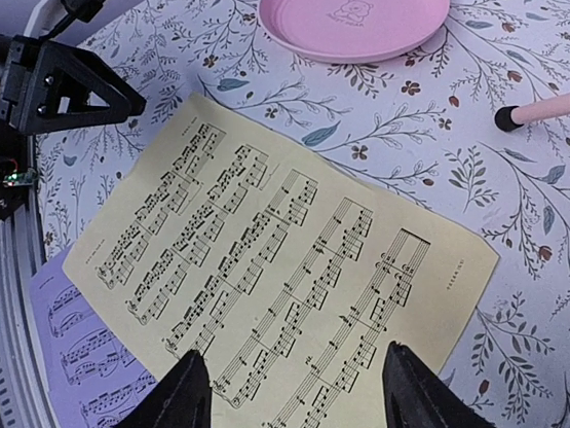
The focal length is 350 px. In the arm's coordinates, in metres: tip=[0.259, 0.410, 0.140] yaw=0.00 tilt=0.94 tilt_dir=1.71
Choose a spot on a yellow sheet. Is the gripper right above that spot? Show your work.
Yellow sheet: at (270, 259)
Spot straight below the gripper: (336, 358)
Error right in the image ≈ -0.042 m
Error up in the image ≈ 0.070 m
Image right, in the arm's axes = (cos(yaw), sin(yaw)) = (cos(0.00), sin(0.00)) = (1.000, 0.000)
Image up, in the arm's axes = (-sin(yaw), cos(yaw)) = (0.000, 1.000)
Move = error right · image right + error up · image up = -0.042 · (1.000, 0.000) + 0.070 · (0.000, 1.000) = (-0.042, 0.070) m
Target = tip + move = (0.259, 0.410) + (-0.042, 0.070) = (0.217, 0.480) m
Length of the move = √((-0.042)² + 0.070²) = 0.082 m
Lined up (within 0.02 m)? 0.082 ≥ 0.02, so no
